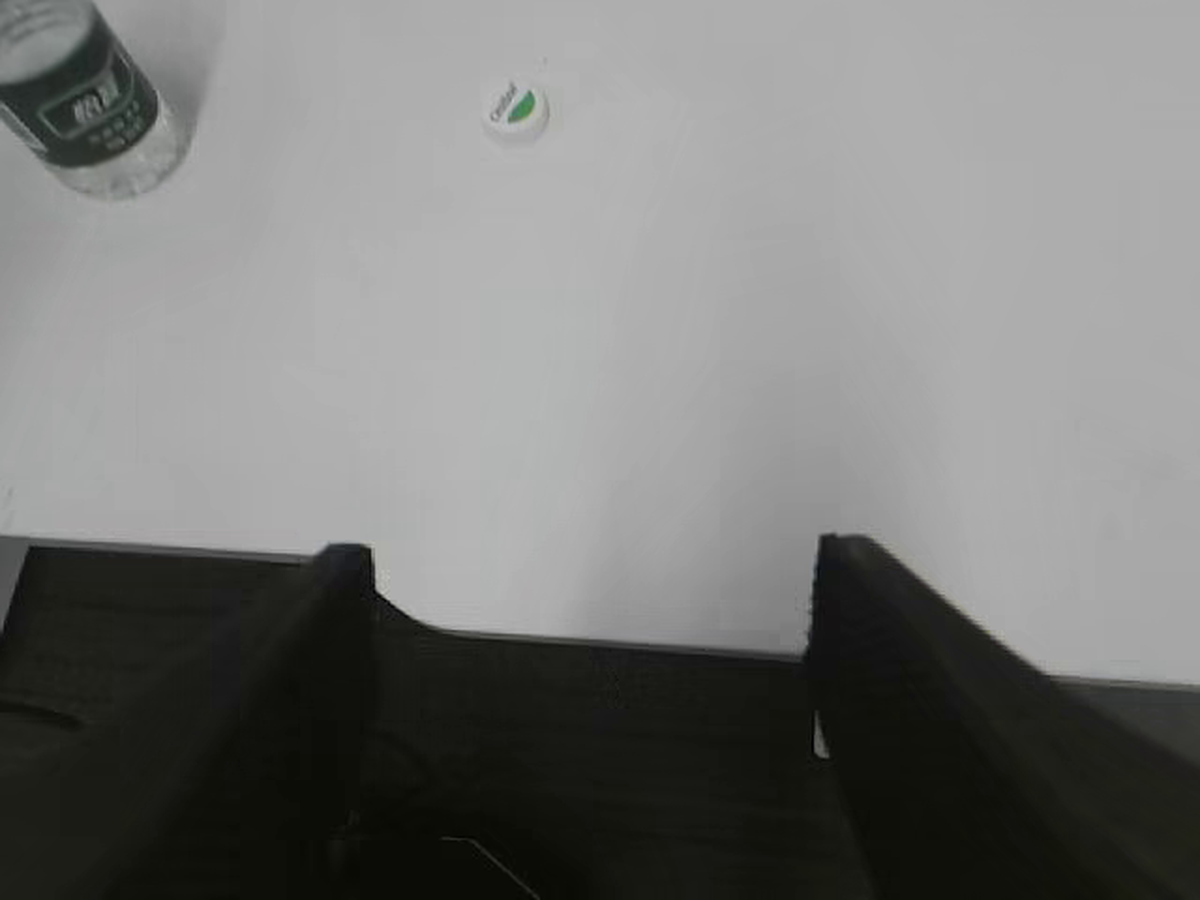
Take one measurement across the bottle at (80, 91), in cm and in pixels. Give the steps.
Physical size ~ 5.7 cm
Edge pixels: (19, 140), (128, 54)
Size in pixels = sqrt((128 - 19)**2 + (140 - 54)**2) = 139 px
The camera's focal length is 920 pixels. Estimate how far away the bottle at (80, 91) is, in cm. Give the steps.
Depth = focal length * physical size / size in pixels = 920 * 5.7 / 139 = 37.7 cm
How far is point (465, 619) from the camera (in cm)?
34.4
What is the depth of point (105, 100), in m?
0.387
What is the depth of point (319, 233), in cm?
41.2
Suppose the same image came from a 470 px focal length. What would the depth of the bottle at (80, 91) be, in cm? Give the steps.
Depth = focal length * physical size / size in pixels = 470 * 5.7 / 139 = 19.3 cm
